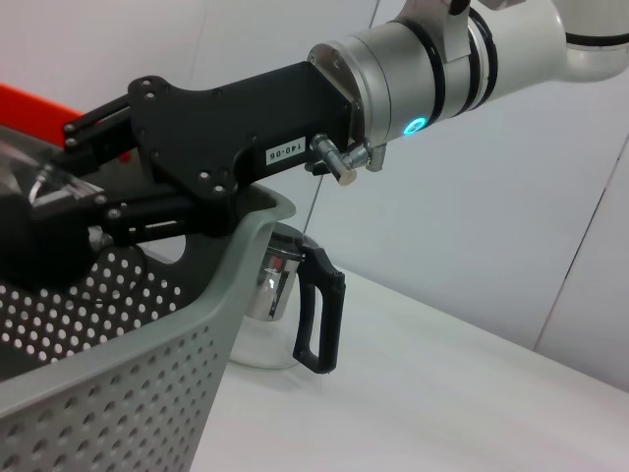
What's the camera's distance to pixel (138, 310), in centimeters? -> 35.9 centimeters
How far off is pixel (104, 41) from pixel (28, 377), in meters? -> 0.738 meters
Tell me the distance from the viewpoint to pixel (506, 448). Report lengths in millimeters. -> 555 millimeters
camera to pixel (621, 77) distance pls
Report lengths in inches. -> 31.1 inches
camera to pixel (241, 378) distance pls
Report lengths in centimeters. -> 52.4 centimeters
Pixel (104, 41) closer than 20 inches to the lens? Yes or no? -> No
